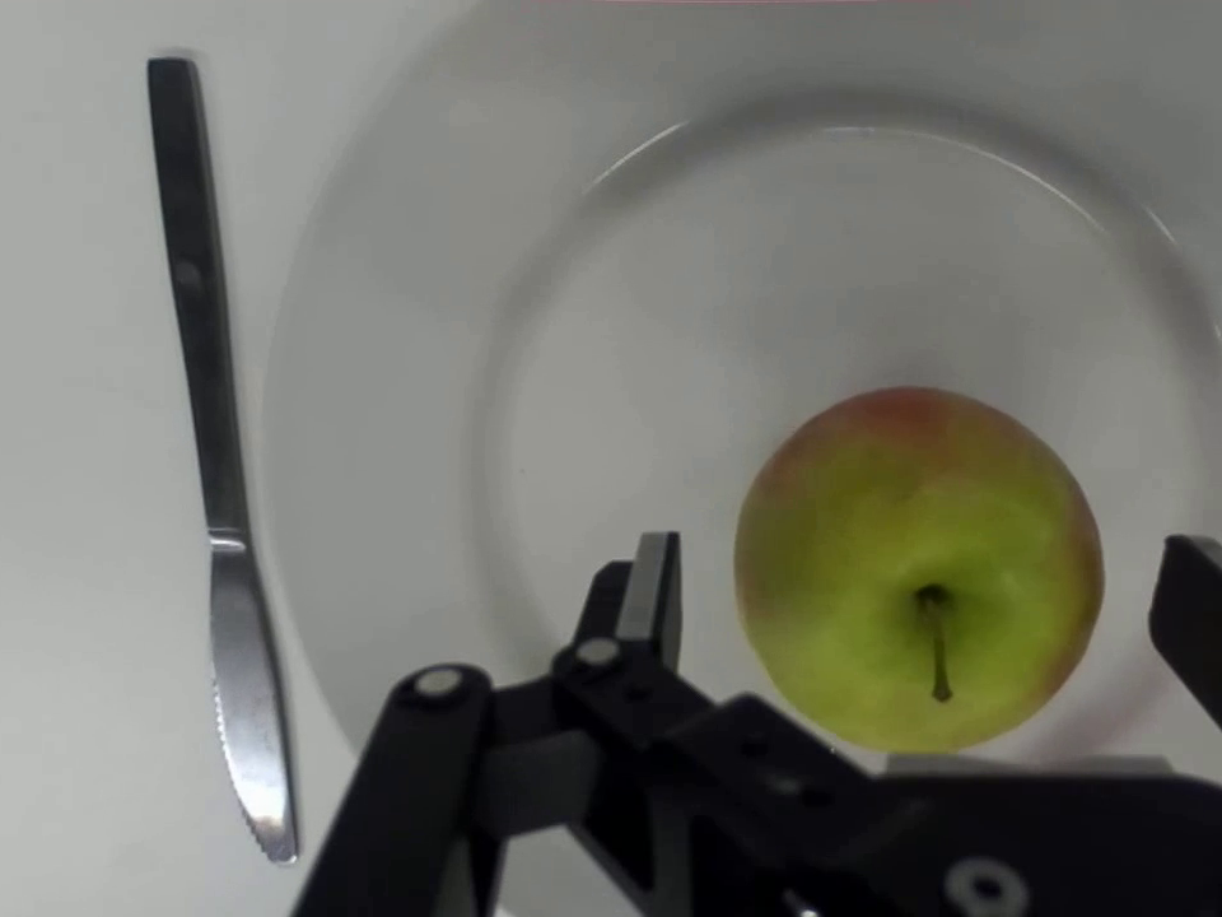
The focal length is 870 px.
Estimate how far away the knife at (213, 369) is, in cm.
22.0
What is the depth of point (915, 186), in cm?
19.8
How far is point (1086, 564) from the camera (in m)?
0.144
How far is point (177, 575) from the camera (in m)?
0.223
